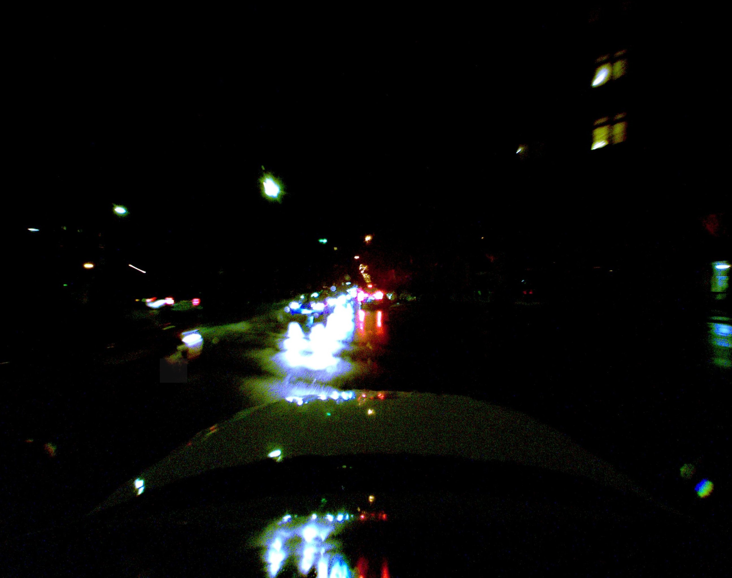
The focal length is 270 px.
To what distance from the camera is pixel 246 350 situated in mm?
6734

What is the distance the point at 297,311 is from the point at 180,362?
29.3 ft

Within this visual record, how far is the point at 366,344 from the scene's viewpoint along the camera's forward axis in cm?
720

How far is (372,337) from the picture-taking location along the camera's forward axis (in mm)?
8282

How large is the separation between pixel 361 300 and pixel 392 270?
510 cm

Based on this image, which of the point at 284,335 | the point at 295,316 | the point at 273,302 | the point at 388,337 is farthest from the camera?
the point at 273,302

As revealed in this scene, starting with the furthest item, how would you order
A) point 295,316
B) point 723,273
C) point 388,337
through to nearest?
point 723,273 > point 295,316 > point 388,337

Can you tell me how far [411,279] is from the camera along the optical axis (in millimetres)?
58612

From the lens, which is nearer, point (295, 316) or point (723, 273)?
point (295, 316)

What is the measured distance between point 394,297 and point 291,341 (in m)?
23.9

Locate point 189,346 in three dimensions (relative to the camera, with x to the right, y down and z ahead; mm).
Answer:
(-3357, 1085, 5070)

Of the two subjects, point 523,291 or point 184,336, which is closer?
point 184,336

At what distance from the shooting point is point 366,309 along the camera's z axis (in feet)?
77.1

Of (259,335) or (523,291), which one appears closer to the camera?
(259,335)

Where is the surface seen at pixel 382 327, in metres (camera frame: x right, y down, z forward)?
(0.42, 1.52, 10.51)

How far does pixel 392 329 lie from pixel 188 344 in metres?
6.25

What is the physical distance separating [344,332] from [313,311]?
4932 millimetres

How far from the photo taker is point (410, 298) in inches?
1127

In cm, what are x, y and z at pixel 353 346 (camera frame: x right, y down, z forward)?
(-45, 147, 693)

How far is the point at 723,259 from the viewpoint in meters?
16.5

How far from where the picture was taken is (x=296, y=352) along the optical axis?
645cm

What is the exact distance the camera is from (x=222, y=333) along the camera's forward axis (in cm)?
926

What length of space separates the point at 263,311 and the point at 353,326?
3833 cm
